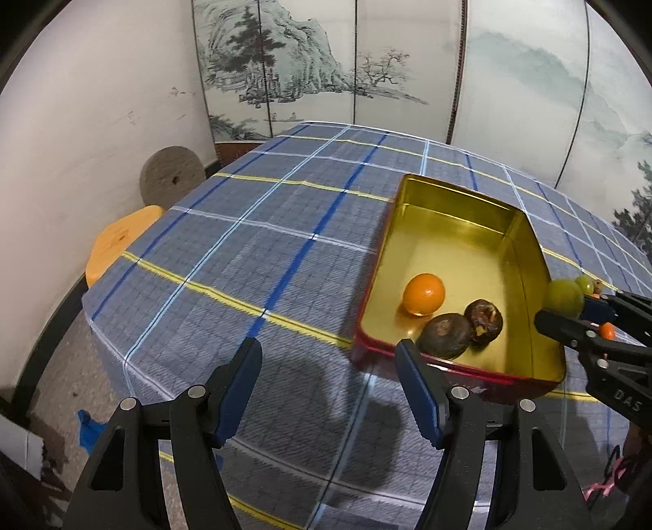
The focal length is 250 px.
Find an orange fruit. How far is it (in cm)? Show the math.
Location: (424, 294)
Opposite edges: (419, 317), (428, 272)
Span in the image = sqrt((428 - 419)^2 + (317 - 272)^2) = 46 px
True span: about 3.8 cm
Distance from the camera = focal length * true span / span in the image = 250 * 3.8 / 46 = 20.7 cm
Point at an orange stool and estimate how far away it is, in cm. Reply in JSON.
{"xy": [118, 241], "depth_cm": 55.4}
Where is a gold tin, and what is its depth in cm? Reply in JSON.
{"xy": [525, 261], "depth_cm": 22.9}
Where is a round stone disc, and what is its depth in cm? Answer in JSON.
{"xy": [171, 175], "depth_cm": 122.8}
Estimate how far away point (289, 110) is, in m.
1.125
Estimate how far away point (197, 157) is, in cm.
134.3
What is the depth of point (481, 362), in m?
0.178
